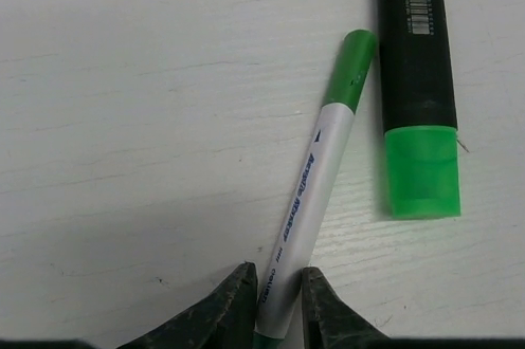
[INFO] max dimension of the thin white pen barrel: 8.8 centimeters
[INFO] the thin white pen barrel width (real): 1.3 centimeters
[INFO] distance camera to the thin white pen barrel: 14.9 centimeters
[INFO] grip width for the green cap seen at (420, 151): 2.4 centimeters
